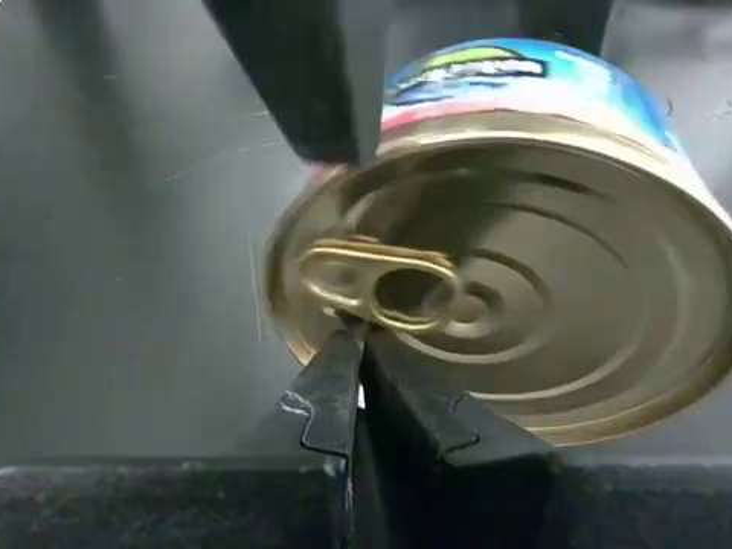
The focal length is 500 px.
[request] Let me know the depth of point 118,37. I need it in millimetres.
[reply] 243mm.
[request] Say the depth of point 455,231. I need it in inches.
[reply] 3.3in.
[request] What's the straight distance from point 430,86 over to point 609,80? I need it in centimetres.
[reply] 3.1cm.
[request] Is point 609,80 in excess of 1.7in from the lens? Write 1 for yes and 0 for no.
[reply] 1
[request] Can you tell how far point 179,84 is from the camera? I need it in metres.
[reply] 0.219m.
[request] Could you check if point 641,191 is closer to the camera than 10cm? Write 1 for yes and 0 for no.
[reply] 1
